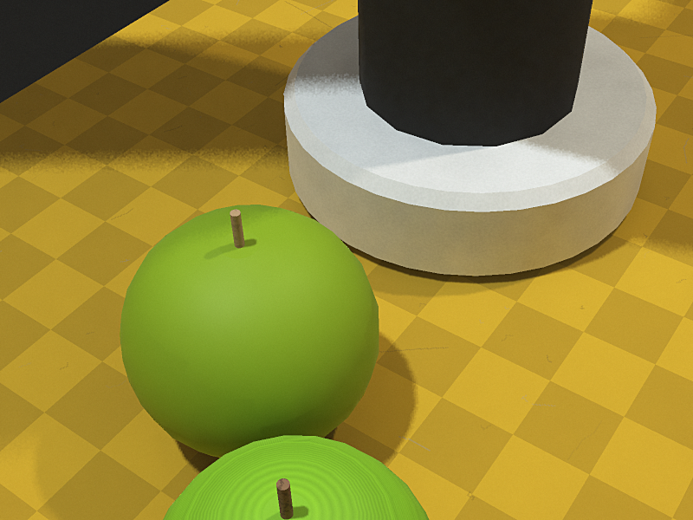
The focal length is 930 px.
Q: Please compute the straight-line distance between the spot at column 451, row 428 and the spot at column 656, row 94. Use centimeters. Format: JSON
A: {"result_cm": 18.7}
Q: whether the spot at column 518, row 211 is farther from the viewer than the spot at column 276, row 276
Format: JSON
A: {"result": true}
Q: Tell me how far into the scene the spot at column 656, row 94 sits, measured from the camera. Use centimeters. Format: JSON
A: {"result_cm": 37.4}
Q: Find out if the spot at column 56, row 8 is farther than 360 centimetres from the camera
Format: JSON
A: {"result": false}
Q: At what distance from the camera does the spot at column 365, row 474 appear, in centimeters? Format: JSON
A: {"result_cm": 18.8}
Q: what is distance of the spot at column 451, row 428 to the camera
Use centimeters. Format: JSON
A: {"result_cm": 26.0}
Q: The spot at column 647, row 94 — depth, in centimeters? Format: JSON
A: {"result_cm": 31.5}
